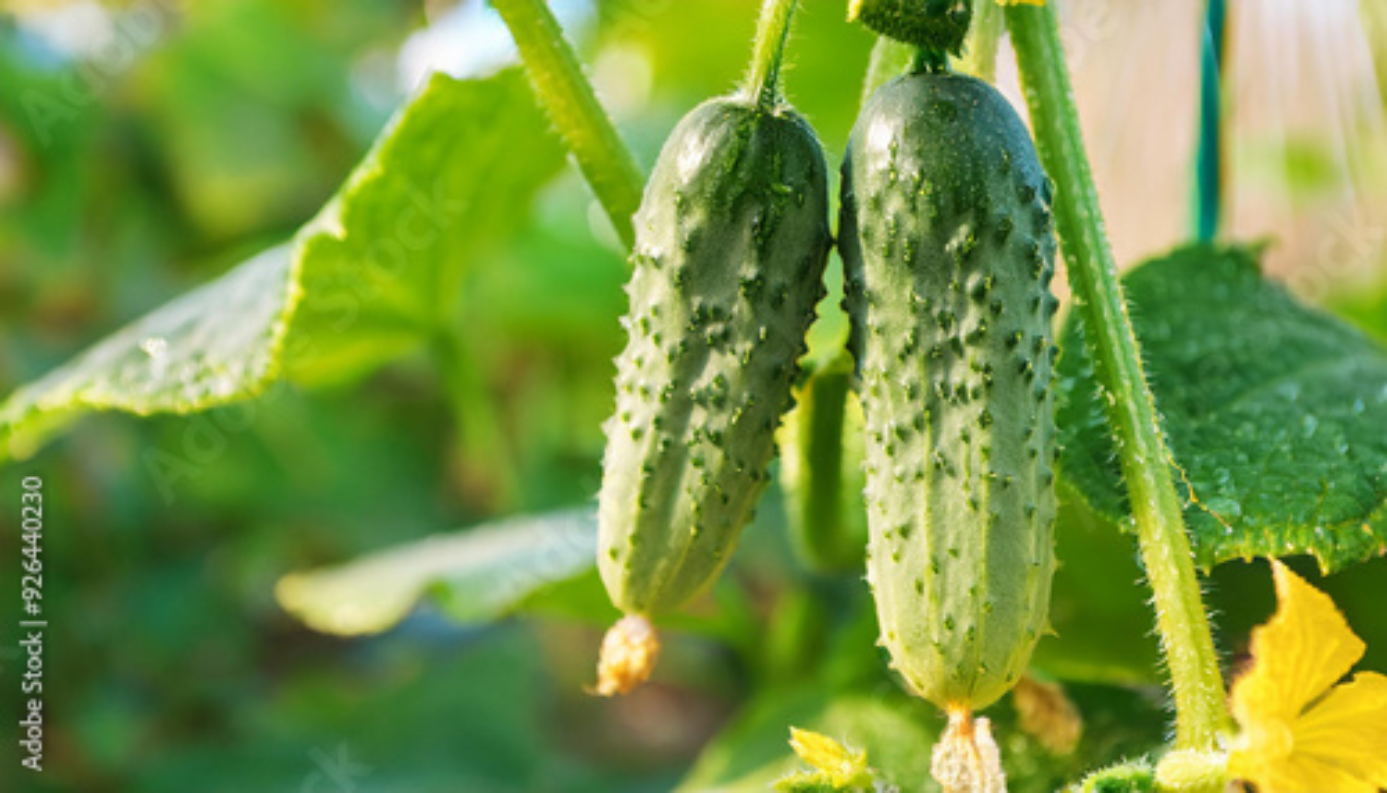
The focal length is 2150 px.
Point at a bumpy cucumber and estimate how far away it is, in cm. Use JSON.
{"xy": [952, 381], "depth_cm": 32.4}
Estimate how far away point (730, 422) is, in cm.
32.7
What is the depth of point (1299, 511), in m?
0.35
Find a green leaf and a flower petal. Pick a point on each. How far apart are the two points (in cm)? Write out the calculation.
Green leaf: at (448, 572), depth ≈ 49.5 cm
Flower petal: at (1294, 655), depth ≈ 30.4 cm
Offset across the image ≈ 14.1 cm
Depth offset = 49.5 − 30.4 = 19.1 cm
Total distance = √(offset across the image² + depth offset²) = √(14.1² + 19.1²) = 23.7 cm
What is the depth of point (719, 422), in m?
0.33
